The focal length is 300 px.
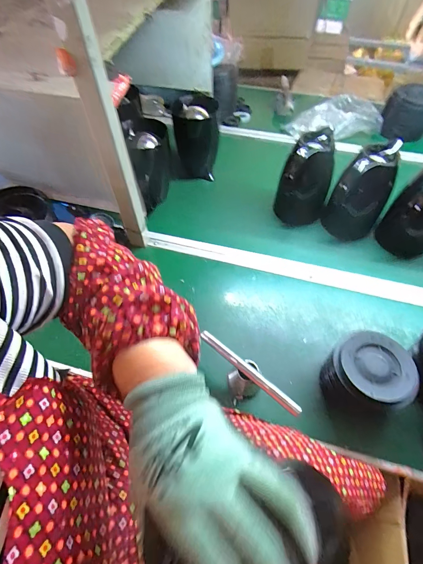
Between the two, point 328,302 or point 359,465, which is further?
point 328,302

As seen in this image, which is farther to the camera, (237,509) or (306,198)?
(306,198)

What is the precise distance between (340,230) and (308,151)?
0.841ft

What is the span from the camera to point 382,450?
0.49 m

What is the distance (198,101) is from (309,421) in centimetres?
81.8

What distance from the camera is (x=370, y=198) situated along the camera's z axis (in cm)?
72.6

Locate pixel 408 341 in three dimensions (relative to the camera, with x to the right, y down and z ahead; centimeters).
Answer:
(39.5, 12.0, 59.7)

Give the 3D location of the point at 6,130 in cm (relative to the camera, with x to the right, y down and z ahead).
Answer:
(-43.1, -31.9, 62.4)

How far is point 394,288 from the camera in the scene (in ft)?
2.20

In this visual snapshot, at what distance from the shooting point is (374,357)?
1.558ft

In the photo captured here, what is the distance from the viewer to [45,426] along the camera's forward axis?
0.23 metres

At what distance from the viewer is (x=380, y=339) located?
1.595ft

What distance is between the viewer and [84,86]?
460mm

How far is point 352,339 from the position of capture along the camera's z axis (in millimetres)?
495

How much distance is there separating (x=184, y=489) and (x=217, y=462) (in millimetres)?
25

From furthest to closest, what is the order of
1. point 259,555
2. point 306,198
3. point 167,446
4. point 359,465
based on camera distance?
point 306,198 > point 359,465 > point 167,446 > point 259,555

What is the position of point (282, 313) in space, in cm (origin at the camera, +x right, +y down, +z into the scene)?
(15.0, 6.7, 63.0)

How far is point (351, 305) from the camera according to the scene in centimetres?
64.7

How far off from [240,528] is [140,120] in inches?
31.09

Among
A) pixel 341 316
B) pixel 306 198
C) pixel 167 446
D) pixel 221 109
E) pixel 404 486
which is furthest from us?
pixel 221 109

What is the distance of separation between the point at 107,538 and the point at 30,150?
71.1 cm

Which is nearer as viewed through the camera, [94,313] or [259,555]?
[259,555]

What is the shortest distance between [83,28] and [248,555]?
589 millimetres
